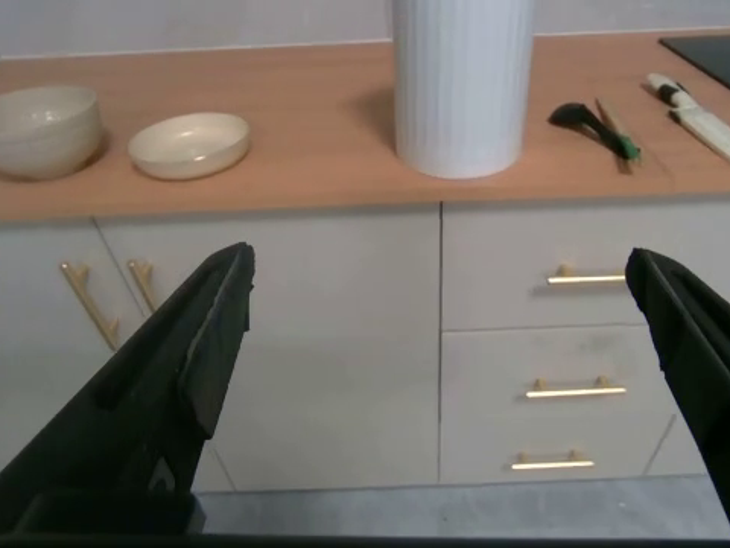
At what distance from the camera does the pale knife at (701,122) appear? Roughly is fine. Reply in plain English.
The pale knife at (701,122) sits about 0.52 metres away.
Where along the depth axis is the spot at pixel (546,419), counting from the camera? Roughly is fine. Reply in plain English.
I'd estimate 0.72 metres.
Please compare the ribbed white holder at (463,84) and the drawers at (592,335) and say which is nearer to the camera. Reply in plain English.
That would be the ribbed white holder.
